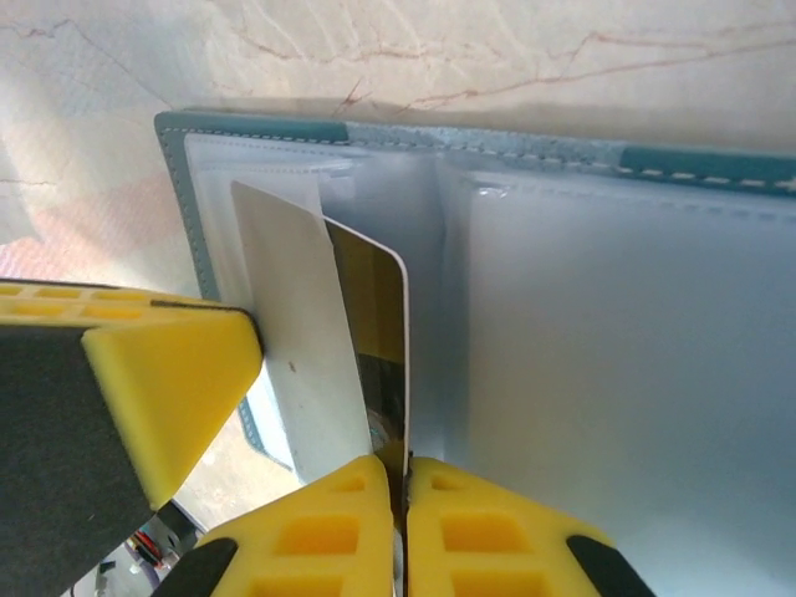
- camera image wise should i go up or down to be aiming at the card holder at (x=597, y=348)
A. up
B. down
- A. up
- Sideways distance, fingertips to the card holder at (x=597, y=348)?
A. 1.1 inches right
B. 1.1 inches left
- A. 1.1 inches right
- What's the z-distance of the card holder at (x=597, y=348) from the camera?
A. 10.6 inches
B. 2.8 inches
C. 5.4 inches
- B. 2.8 inches
